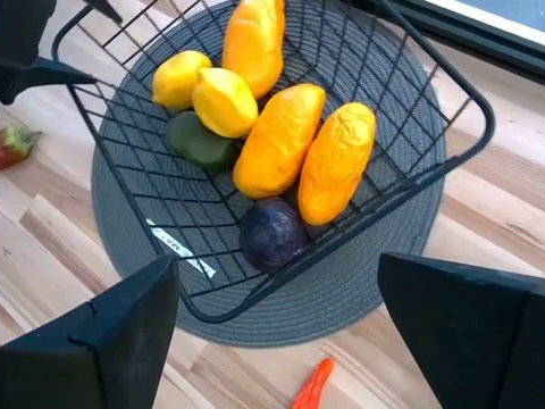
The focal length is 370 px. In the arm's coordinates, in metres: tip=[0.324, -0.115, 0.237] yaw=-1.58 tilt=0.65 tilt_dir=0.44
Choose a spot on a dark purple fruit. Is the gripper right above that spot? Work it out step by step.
Dark purple fruit: at (274, 233)
Spot straight below the gripper: (340, 279)
Offset right in the image ≈ -0.048 m
Offset up in the image ≈ 0.038 m
Image right, in the arm's axes = (cos(yaw), sin(yaw)) = (cos(-1.58), sin(-1.58)) = (-0.009, -1.000)
Image up, in the arm's axes = (-sin(yaw), cos(yaw)) = (1.000, -0.009)
Move = offset right × image right + offset up × image up = -0.048 × (-0.009, -1.000) + 0.038 × (1.000, -0.009) = (0.038, 0.048) m
New position = tip + move = (0.324, -0.115) + (0.038, 0.048) = (0.362, -0.067) m
Length of the move = √(0.038² + 0.048²) = 0.061 m
Lined up (within 0.02 m)? 0.061 ≥ 0.02, so no
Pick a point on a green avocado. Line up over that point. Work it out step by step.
Green avocado: at (194, 142)
Spot straight below the gripper: (340, 279)
Offset right in the image ≈ -0.125 m
Offset up in the image ≈ 0.129 m
Image right, in the arm's axes = (cos(yaw), sin(yaw)) = (cos(-1.58), sin(-1.58)) = (-0.009, -1.000)
Image up, in the arm's axes = (-sin(yaw), cos(yaw)) = (1.000, -0.009)
Move = offset right × image right + offset up × image up = -0.125 × (-0.009, -1.000) + 0.129 × (1.000, -0.009) = (0.130, 0.124) m
New position = tip + move = (0.324, -0.115) + (0.130, 0.124) = (0.454, 0.009) m
Length of the move = √(0.130² + 0.124²) = 0.180 m
Already lined up (within 0.02 m)? 0.180 ≥ 0.02, so no
